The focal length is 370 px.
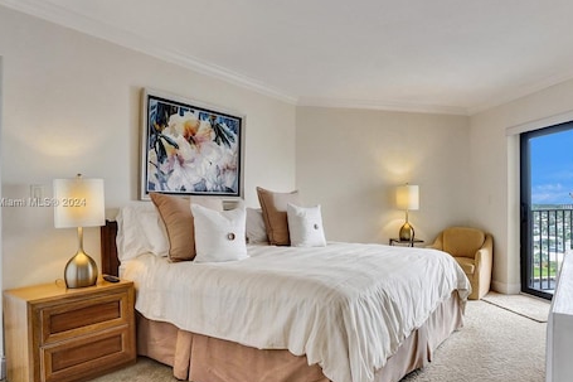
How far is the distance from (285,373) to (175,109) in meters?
2.48

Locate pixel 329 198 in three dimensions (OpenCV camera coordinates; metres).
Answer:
(0.58, 0.10, 4.74)

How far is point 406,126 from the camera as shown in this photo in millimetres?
4882

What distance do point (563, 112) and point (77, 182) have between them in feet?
14.4

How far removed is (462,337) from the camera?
9.63 feet

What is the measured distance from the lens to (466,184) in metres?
4.89

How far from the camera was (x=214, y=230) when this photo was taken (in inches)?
106

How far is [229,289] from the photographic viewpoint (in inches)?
86.9

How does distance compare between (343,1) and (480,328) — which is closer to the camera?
(343,1)

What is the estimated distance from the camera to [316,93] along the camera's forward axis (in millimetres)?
4595

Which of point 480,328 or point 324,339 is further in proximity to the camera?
point 480,328

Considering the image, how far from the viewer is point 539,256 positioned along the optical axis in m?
4.11

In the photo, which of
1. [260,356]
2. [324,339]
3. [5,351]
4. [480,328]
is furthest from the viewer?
[480,328]

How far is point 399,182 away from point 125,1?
364 cm

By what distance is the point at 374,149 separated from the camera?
15.9ft

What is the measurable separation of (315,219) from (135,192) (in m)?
1.57

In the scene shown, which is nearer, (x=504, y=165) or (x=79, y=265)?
(x=79, y=265)

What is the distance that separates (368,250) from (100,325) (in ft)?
6.56

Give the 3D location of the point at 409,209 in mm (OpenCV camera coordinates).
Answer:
(1634, 251, 4649)

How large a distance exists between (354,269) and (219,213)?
1141mm

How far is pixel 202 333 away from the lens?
2296 millimetres

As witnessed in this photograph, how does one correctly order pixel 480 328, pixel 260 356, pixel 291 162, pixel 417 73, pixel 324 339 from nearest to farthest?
pixel 324 339 → pixel 260 356 → pixel 480 328 → pixel 417 73 → pixel 291 162

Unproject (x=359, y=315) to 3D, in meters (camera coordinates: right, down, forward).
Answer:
(0.37, 0.63, 1.79)
